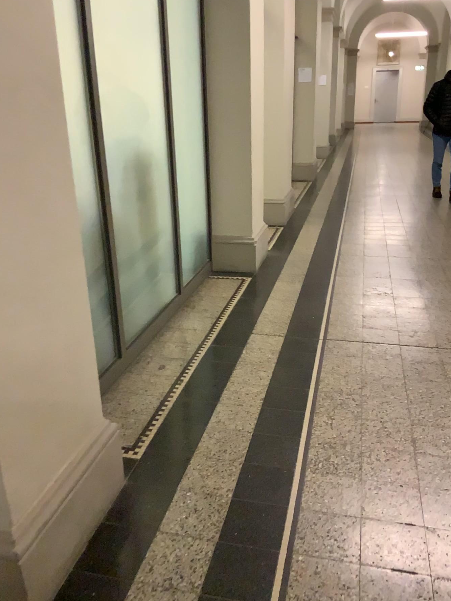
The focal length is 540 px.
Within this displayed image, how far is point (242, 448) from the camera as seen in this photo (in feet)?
7.17

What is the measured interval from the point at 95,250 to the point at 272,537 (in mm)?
1411

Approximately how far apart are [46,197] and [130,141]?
141 cm

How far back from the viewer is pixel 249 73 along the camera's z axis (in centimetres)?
396

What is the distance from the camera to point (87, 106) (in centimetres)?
220

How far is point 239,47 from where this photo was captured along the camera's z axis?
3886 mm

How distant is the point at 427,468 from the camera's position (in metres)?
2.03

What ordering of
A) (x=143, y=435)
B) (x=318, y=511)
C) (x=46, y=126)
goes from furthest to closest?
(x=143, y=435) → (x=318, y=511) → (x=46, y=126)

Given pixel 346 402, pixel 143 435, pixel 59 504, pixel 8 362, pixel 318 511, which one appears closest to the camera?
pixel 8 362

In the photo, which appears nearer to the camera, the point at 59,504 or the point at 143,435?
the point at 59,504

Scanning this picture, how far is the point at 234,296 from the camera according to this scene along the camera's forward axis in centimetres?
391

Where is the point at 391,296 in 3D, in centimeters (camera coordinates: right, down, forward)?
(117, -3, 380)

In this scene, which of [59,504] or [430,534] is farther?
[430,534]

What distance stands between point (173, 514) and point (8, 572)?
1.87 ft

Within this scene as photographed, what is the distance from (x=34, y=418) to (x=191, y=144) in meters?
2.97

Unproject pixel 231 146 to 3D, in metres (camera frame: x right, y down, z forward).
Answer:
(0.05, -1.18, 4.14)

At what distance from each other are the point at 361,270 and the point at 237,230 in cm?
106

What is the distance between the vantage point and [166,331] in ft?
10.8

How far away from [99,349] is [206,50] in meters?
2.52

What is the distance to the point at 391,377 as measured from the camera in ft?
8.85

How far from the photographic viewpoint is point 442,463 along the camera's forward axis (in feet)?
6.71

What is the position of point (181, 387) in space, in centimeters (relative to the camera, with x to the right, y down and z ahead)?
(-22, 43, 266)

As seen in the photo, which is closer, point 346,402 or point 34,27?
point 34,27
